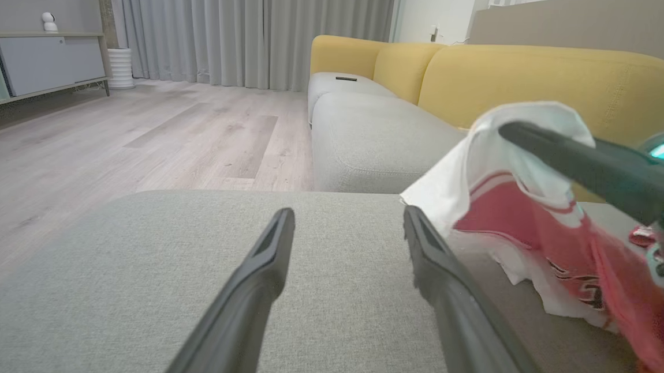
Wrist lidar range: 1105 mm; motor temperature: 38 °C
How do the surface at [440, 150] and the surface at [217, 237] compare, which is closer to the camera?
surface at [217, 237]

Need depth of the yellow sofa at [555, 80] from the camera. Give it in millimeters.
731

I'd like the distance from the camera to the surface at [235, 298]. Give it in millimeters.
69

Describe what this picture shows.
A gripper's two fingers reach over a grey cushioned surface in a living room, with a crumpled red and white bag held on the right, a yellow and grey sofa behind it, and a wooden floor, a cabinet and grey curtains in the background.

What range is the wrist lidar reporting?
The wrist lidar is reporting 1105 mm.

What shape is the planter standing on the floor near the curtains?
The planter is roughly cylindrical.

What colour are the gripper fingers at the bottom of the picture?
The gripper fingers are dark grey.

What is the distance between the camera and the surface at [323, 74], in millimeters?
2354

